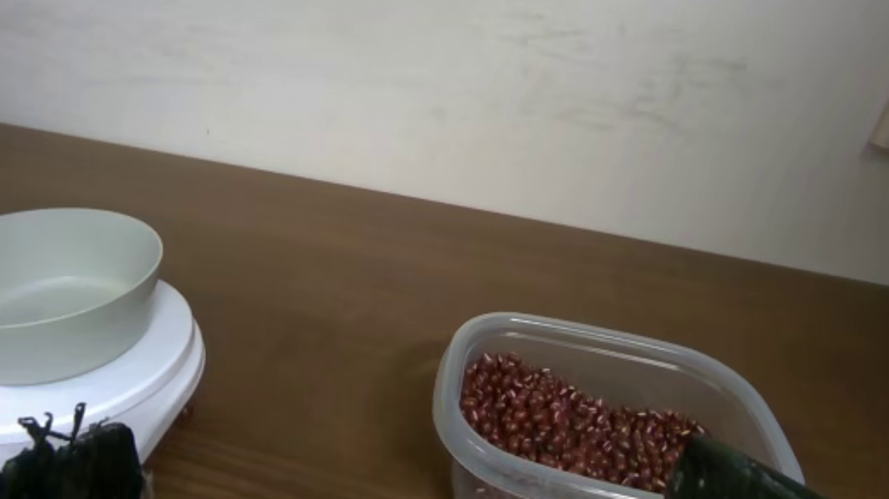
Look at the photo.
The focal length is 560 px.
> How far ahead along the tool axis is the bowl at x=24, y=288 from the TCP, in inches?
Along the tool axis, the bowl at x=24, y=288 sits beyond the tool tip by 8.6 in.
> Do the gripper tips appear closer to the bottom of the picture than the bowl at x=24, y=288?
Yes.
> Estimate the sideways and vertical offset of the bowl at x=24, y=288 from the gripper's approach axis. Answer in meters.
In the gripper frame, pointing the fingers straight at the bowl at x=24, y=288 calls for a shift of 0.234 m left and 0.085 m down.
